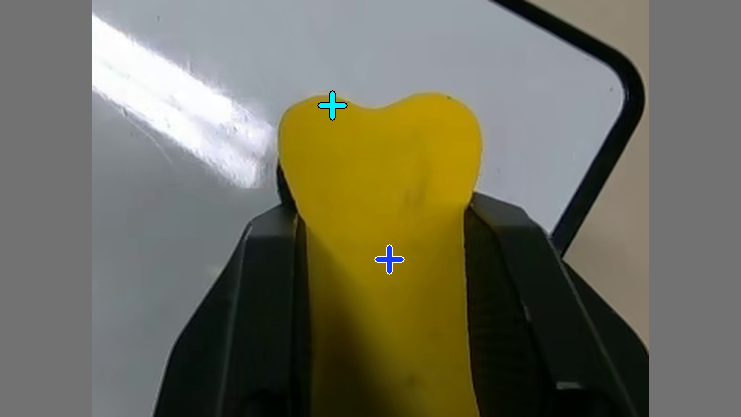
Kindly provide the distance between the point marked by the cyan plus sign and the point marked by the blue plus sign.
0.026 meters

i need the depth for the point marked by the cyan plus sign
0.098 meters

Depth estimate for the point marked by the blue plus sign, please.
0.093 meters

